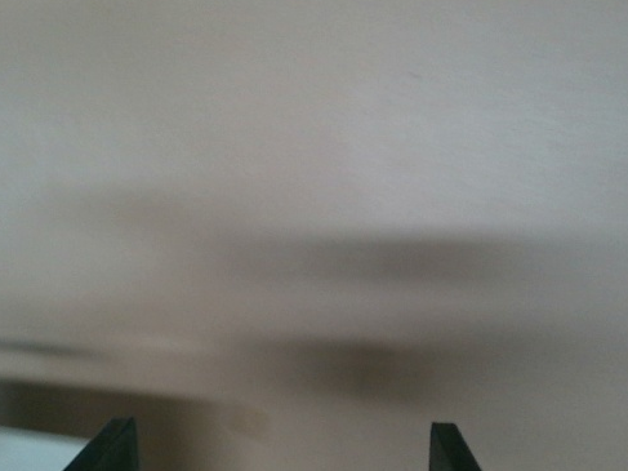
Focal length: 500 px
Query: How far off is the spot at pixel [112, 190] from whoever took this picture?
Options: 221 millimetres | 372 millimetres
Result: 372 millimetres
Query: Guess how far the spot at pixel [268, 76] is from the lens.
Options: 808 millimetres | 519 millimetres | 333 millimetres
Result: 333 millimetres
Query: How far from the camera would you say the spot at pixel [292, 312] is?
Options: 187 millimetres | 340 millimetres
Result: 340 millimetres
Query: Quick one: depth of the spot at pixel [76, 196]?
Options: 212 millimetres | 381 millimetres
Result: 381 millimetres
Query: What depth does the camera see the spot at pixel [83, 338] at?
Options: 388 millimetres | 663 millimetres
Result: 388 millimetres
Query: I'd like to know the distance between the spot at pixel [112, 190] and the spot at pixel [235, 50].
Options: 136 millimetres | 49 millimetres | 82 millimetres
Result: 136 millimetres
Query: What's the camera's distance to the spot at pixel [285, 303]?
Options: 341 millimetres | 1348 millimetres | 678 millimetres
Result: 341 millimetres
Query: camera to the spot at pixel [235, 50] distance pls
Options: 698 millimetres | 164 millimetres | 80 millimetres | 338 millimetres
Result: 338 millimetres
